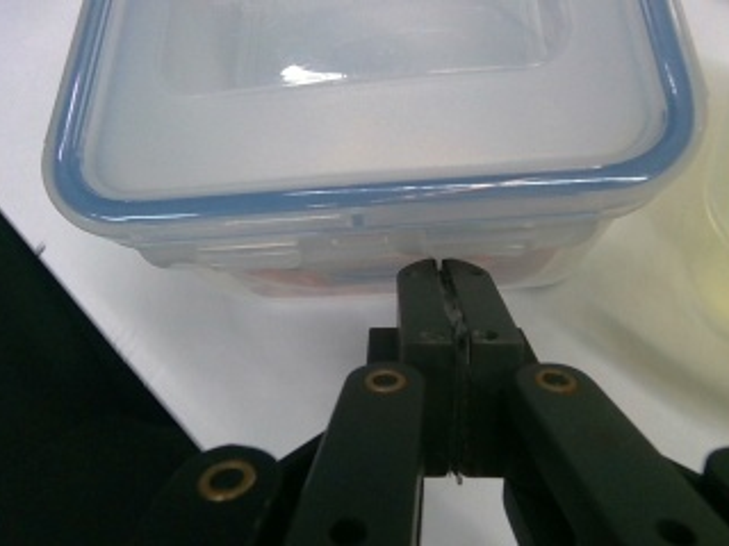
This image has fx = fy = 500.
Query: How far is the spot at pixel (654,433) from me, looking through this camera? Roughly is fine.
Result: Roughly 13 centimeters from the viewpoint.
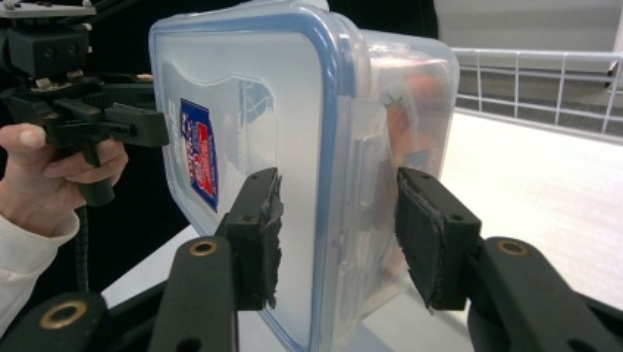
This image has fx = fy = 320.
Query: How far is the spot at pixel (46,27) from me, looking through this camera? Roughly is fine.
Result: Roughly 23 centimeters from the viewpoint.
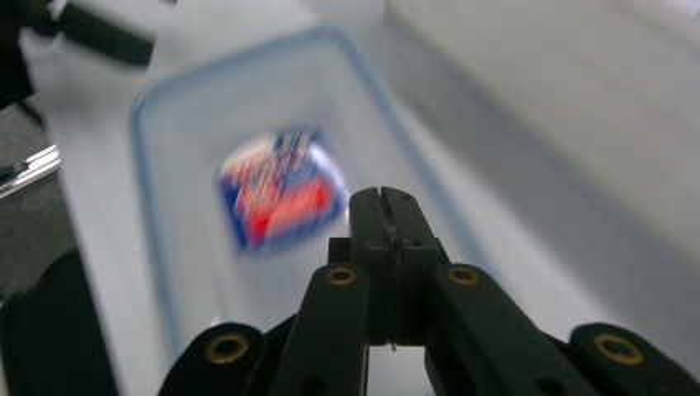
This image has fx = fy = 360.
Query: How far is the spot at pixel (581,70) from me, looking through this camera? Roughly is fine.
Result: Roughly 24 centimeters from the viewpoint.
